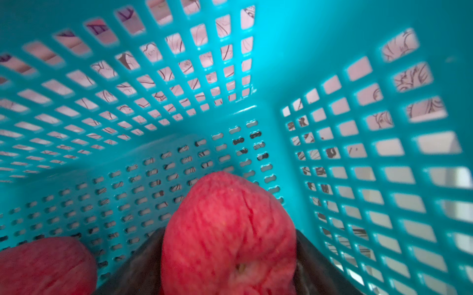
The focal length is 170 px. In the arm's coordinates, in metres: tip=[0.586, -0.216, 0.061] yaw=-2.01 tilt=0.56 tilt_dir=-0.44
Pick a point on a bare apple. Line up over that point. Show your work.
Bare apple: pixel (228, 229)
Where the gripper would land: (228, 238)
Offset right in the picture ~ 0.000 m
Offset up in the picture ~ 0.017 m
Picture right, in the arm's axes = (cos(yaw), sin(yaw)) = (cos(-2.01), sin(-2.01)) = (-0.425, -0.905)
Picture up, in the arm's axes = (-sin(yaw), cos(yaw)) = (0.905, -0.425)
Move = offset right * picture right + offset up * picture up = 0.000 * (-0.425, -0.905) + 0.017 * (0.905, -0.425) = (0.015, -0.007) m
Target = tip + move = (0.586, -0.216) + (0.015, -0.007) = (0.601, -0.223) m
Length of the move = sqrt(0.015**2 + (-0.007)**2) = 0.017 m
Already lined up (within 0.02 m)? 0.017 < 0.02, so yes
